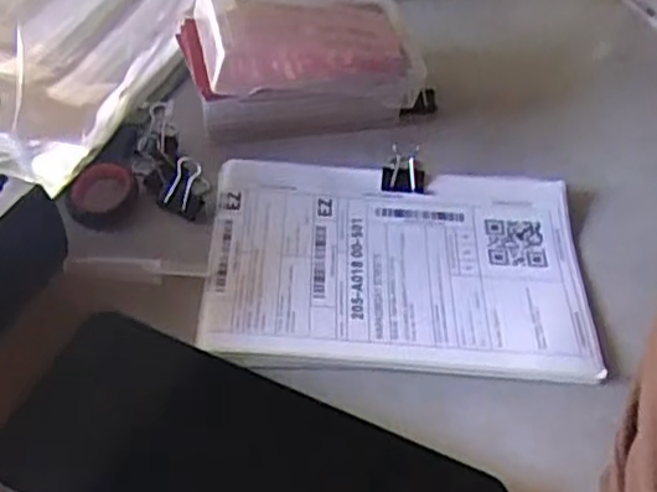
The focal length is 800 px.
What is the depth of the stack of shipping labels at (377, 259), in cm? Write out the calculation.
Edge pixels: (207, 264), (584, 282)
Physical size ≈ 15.7 cm
Size in the image = √((584 - 207)² + (282 - 264)²) = 377 px
Depth = focal length · physical size / size in the image = 800 · 15.7 / 377 = 33.3 cm
